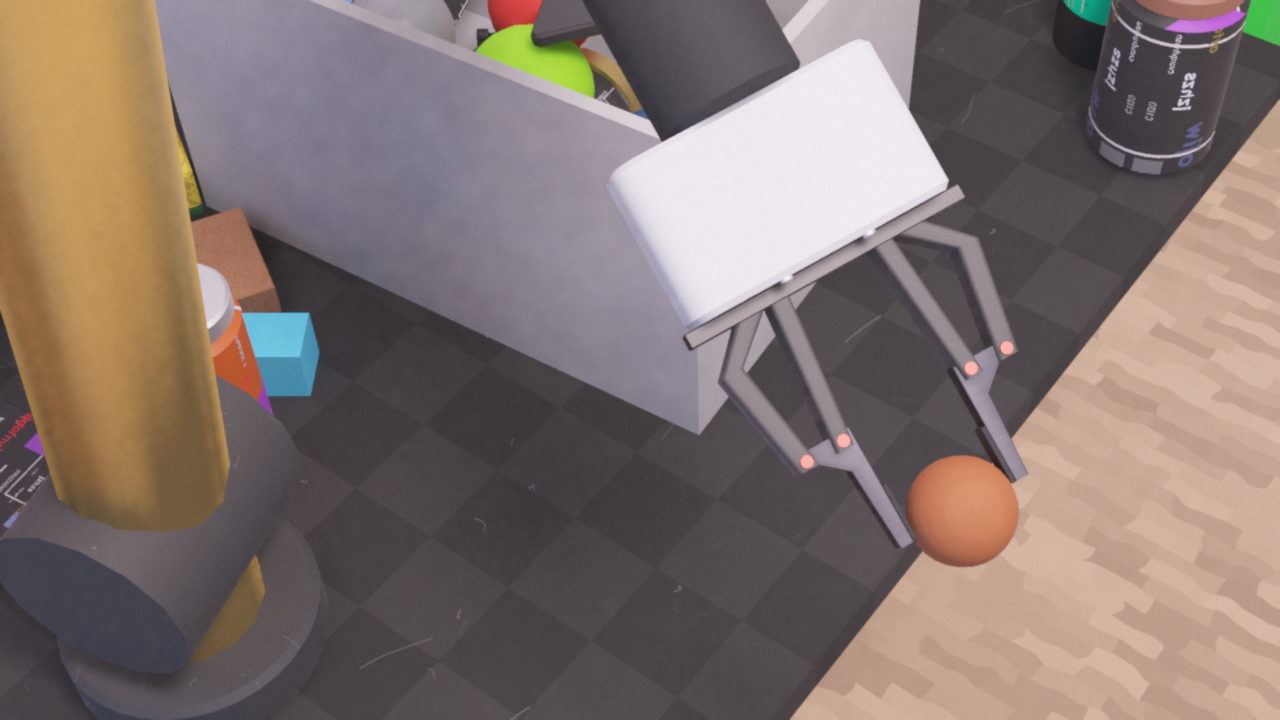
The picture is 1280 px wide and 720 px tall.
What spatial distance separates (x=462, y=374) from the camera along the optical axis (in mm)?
1053

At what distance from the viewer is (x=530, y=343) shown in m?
1.051

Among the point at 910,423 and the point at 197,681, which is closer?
the point at 197,681

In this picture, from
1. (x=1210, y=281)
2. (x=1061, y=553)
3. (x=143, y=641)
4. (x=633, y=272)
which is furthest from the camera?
(x=1210, y=281)

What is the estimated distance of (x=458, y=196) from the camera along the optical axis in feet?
3.241

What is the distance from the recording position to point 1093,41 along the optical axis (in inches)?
47.15

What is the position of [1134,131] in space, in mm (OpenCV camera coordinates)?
(315, -146, 1117)

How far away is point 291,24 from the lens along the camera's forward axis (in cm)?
96.5

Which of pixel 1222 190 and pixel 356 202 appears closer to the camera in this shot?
pixel 356 202

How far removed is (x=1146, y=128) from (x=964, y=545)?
1.920ft

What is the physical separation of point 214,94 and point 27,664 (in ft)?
1.160

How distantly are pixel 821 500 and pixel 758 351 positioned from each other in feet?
0.366

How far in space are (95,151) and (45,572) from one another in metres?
0.274

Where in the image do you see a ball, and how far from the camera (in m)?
[962,511], 0.604 m

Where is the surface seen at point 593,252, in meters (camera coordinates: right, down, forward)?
(-0.025, -0.058, 0.952)

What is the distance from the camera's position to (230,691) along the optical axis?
0.875 metres

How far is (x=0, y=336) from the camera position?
3.568 ft

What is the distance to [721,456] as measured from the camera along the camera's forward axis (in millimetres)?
1005
